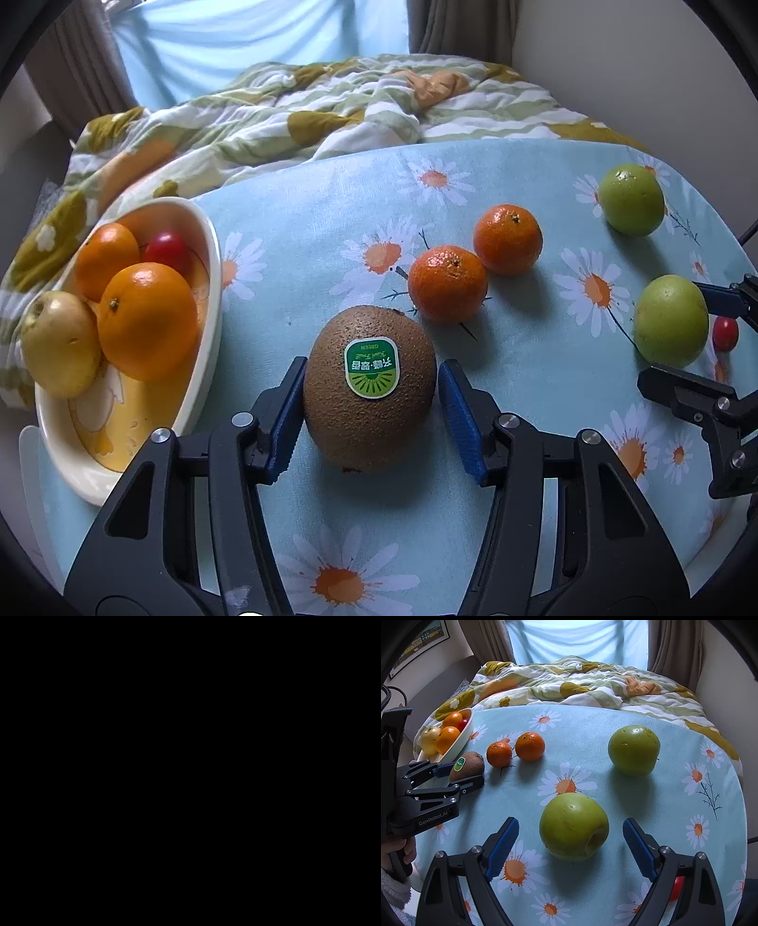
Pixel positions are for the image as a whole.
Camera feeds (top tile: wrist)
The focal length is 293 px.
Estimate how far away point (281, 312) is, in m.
0.147
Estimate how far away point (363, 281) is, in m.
0.154
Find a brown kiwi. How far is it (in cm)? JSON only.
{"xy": [370, 388], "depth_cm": 9.1}
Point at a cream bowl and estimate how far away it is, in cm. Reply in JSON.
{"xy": [211, 303], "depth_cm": 11.1}
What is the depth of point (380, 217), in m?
0.176
